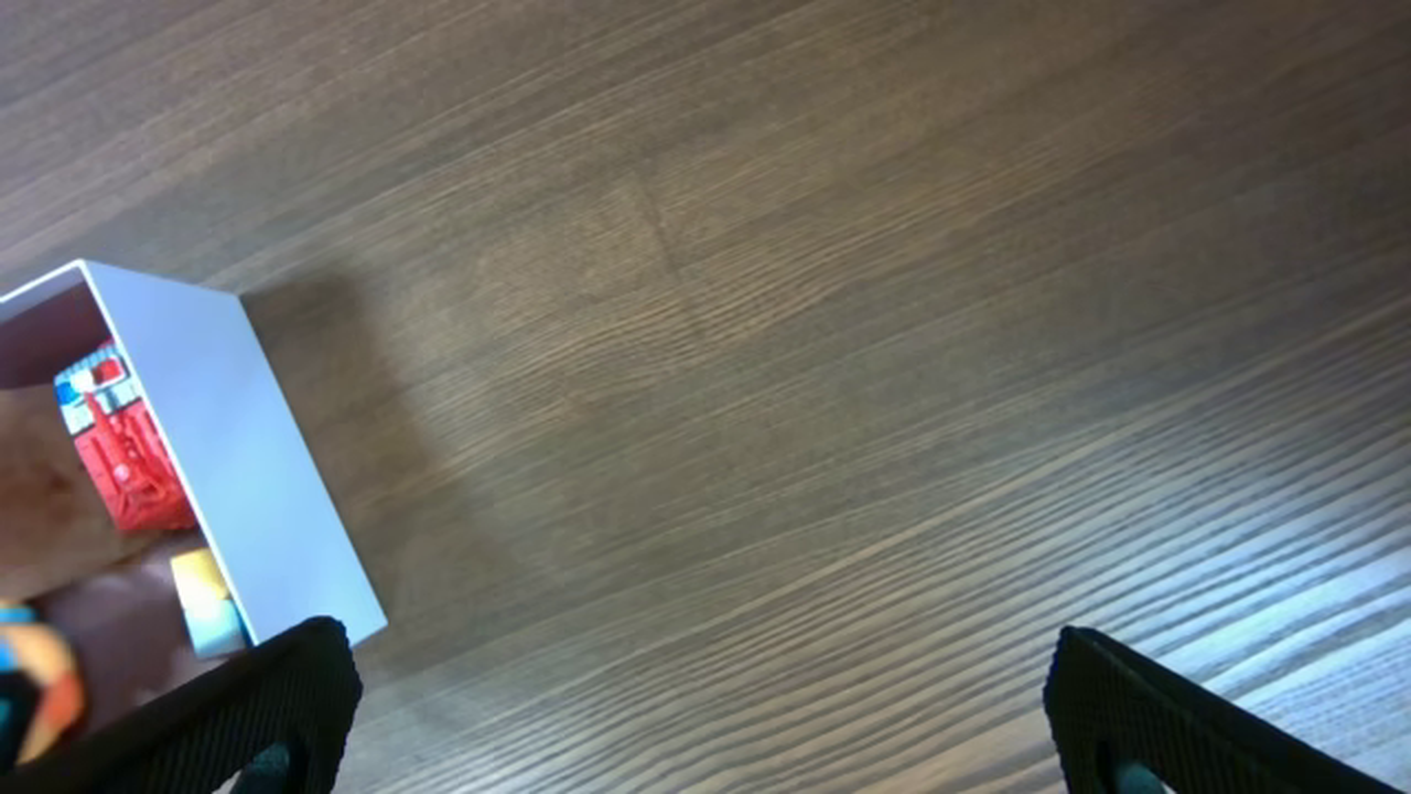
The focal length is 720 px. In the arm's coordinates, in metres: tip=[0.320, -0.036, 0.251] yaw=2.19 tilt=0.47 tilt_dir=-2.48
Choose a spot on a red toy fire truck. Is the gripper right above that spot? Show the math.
Red toy fire truck: pixel (95, 387)
Where the gripper would land: (714, 484)
Offset right in the image ≈ -0.263 m
Offset up in the image ≈ 0.045 m
Image right, in the arm's axes = (cos(yaw), sin(yaw)) = (cos(2.19), sin(2.19)) = (-0.580, 0.814)
Image up, in the arm's axes = (-sin(yaw), cos(yaw)) = (-0.814, -0.580)
Move = offset right × image right + offset up × image up = -0.263 × (-0.580, 0.814) + 0.045 × (-0.814, -0.580) = (0.116, -0.240) m
Target = tip + move = (0.320, -0.036) + (0.116, -0.240) = (0.436, -0.276) m
Length of the move = √(0.116² + (-0.240)²) = 0.267 m
Lined up (within 0.02 m)? 0.267 ≥ 0.02, so no
